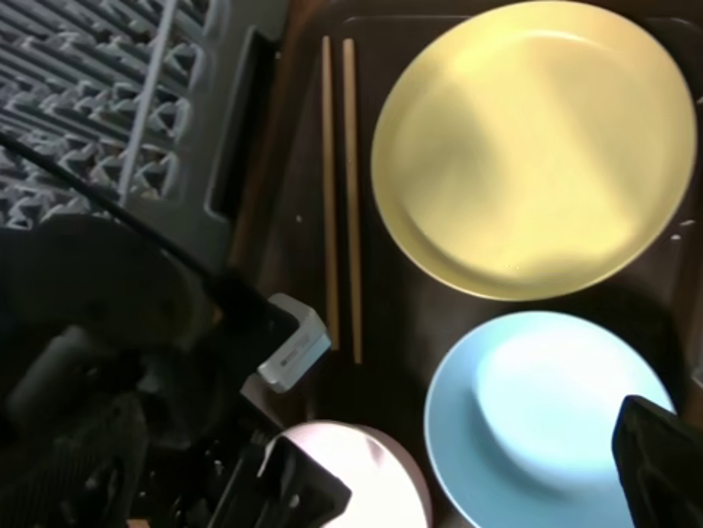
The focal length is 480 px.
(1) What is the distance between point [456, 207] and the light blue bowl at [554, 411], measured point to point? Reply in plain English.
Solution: That's roughly 137 mm.
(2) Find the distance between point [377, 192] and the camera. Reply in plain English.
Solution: Around 317 mm.
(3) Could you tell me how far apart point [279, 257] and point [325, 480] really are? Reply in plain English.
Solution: Close to 174 mm.
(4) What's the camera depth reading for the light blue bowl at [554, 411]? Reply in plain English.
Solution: Looks like 266 mm.
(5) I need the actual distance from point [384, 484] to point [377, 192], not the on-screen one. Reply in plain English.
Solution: My estimate is 188 mm.
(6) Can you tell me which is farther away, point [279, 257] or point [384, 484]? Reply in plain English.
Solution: Point [279, 257] is the more distant one.
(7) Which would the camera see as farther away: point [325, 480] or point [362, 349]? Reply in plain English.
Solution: It would be point [362, 349].
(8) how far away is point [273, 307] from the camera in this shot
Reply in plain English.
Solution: That's 239 mm.
